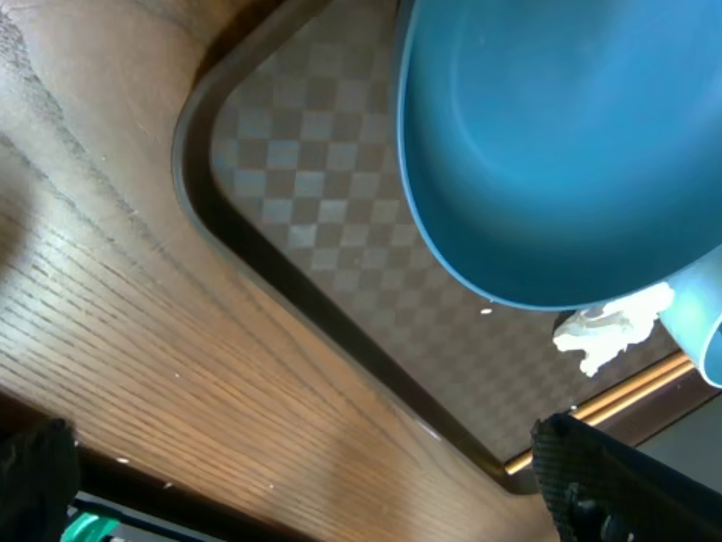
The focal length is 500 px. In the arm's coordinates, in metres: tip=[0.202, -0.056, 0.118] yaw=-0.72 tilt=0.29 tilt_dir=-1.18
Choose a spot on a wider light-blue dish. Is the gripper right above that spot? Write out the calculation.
Wider light-blue dish: at (591, 104)
Spot straight below the gripper: (216, 179)
Gap right in the picture: about 0.165 m
Gap up in the picture: about 0.023 m
Picture right, in the arm's axes = (cos(yaw), sin(yaw)) = (cos(-0.72), sin(-0.72)) = (0.752, -0.659)
Picture up, in the arm's axes = (-sin(yaw), cos(yaw)) = (0.659, 0.752)
Move = gap right * picture right + gap up * picture up = 0.165 * (0.752, -0.659) + 0.023 * (0.659, 0.752) = (0.139, -0.091) m
Target = tip + move = (0.202, -0.056) + (0.139, -0.091) = (0.341, -0.147) m
Distance to move = sqrt(0.139^2 + (-0.091)^2) = 0.166 m
Lined up (within 0.02 m)? 0.166 >= 0.02, so no
